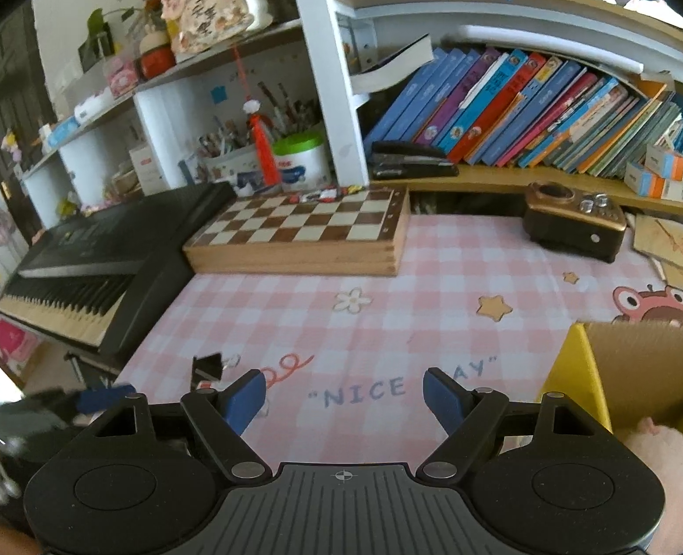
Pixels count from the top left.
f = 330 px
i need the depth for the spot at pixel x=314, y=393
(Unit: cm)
~25.0 cm

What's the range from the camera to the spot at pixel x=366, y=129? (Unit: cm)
~48.0 cm

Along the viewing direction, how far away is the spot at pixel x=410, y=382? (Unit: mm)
~242 mm

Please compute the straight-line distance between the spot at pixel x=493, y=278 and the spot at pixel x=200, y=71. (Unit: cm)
~74.6 cm

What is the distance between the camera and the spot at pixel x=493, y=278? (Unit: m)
~0.317 m

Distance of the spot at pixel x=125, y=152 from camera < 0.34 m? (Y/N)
N

